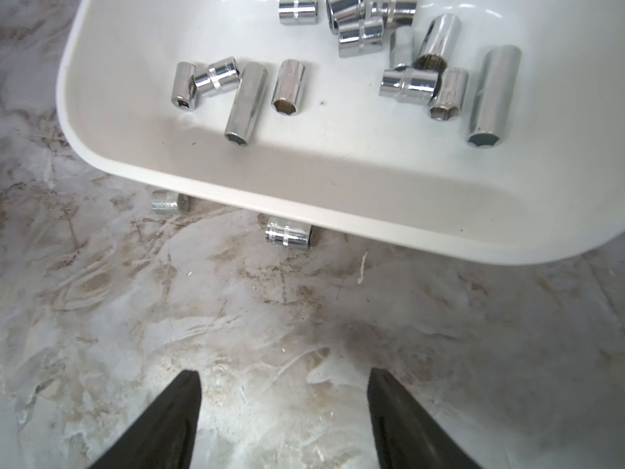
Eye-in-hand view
Estimate, in the real 3D scene, the distance from the surface at x=310, y=308 to the surface at x=571, y=243.
Answer:
112 millimeters
What's the distance to the surface at x=491, y=424 from the camera position?
Answer:
142 millimeters
distance camera the surface at x=310, y=308
Answer:
158 millimeters
The surface at x=571, y=243 nearer to the lens than the surface at x=477, y=305? Write 1 for yes and 0 for no.
Answer:
1
Find which of the surface at x=202, y=69 and the surface at x=487, y=375 lies farther from the camera.
Answer:
the surface at x=202, y=69
Looking at this photo, what's the depth of the surface at x=245, y=421?
Answer:
151 millimeters
